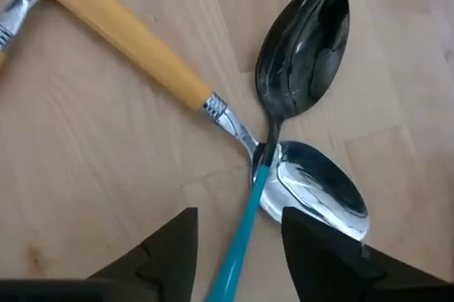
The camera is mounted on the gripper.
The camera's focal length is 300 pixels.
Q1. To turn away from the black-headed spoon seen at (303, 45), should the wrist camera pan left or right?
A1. left

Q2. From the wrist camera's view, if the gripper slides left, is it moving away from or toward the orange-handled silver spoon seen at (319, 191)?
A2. away from

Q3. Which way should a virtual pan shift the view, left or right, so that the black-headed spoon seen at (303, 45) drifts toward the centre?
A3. right

